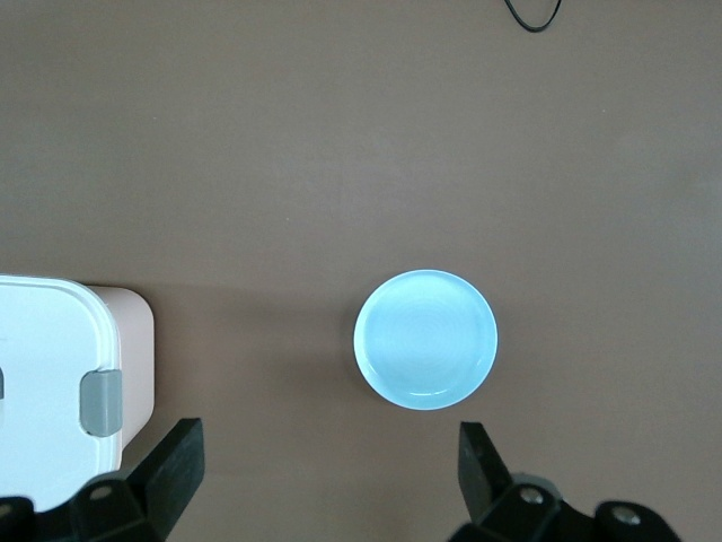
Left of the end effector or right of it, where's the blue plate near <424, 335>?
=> Right.
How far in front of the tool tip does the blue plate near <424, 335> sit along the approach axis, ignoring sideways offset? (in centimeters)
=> 40.8 centimeters.
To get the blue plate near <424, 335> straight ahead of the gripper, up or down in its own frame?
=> Down.
